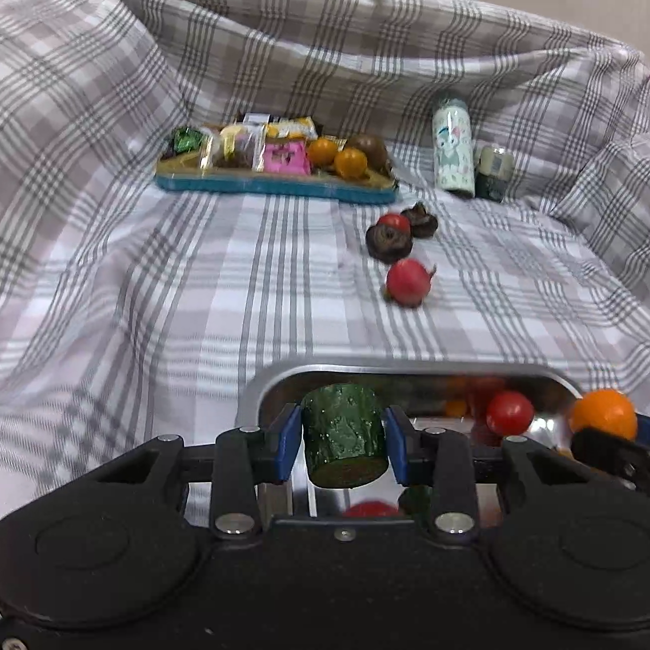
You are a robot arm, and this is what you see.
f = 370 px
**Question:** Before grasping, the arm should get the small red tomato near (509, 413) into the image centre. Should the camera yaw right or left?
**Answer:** right

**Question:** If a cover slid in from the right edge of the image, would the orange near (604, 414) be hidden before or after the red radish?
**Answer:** before

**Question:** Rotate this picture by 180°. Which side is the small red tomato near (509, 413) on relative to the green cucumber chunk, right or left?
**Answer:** left

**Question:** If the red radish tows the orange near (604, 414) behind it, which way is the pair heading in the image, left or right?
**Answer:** left

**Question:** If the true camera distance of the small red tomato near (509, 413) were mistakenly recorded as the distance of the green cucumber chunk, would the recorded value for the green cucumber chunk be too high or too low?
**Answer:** too high

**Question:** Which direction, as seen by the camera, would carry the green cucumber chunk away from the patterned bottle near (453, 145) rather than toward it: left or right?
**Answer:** left

